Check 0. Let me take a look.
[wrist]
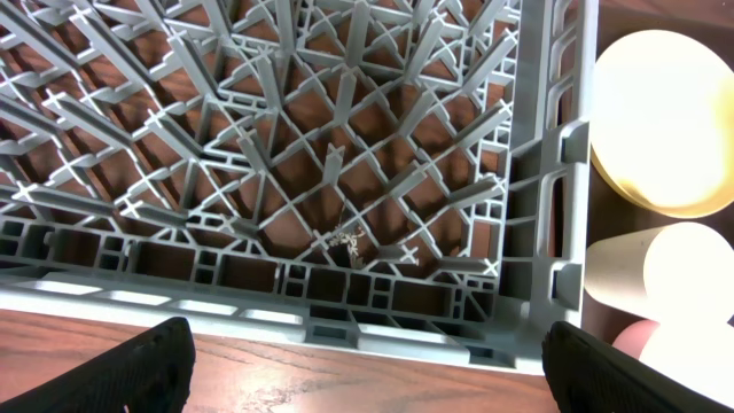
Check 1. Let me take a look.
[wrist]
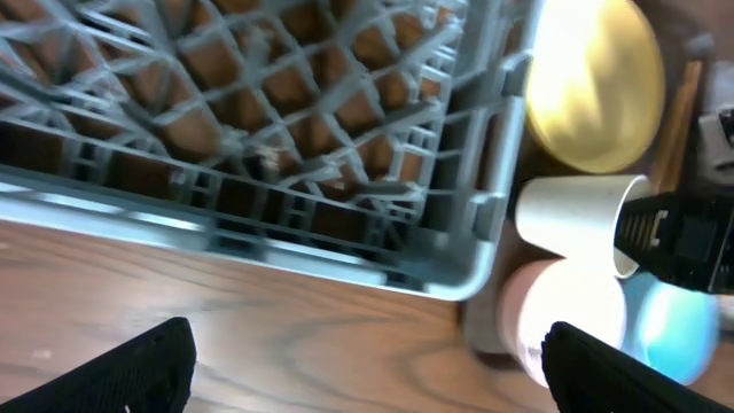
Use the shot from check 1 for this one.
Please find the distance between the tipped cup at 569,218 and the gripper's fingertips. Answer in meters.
about 0.263m
